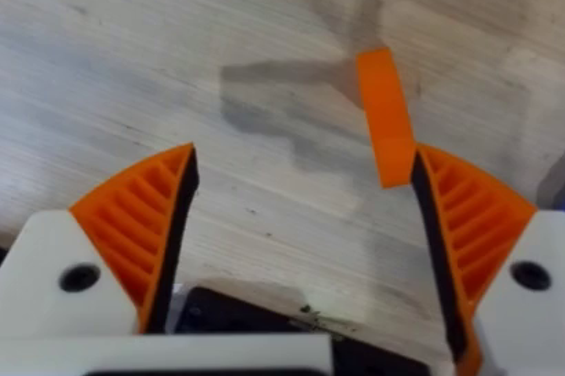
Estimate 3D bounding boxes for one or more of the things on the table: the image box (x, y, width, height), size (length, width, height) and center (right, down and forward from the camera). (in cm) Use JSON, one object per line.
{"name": "orange rectangular block", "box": [356, 48, 60, 139], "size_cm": [4.2, 2.0, 8.9], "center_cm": [5.3, -4.3, 26.0]}

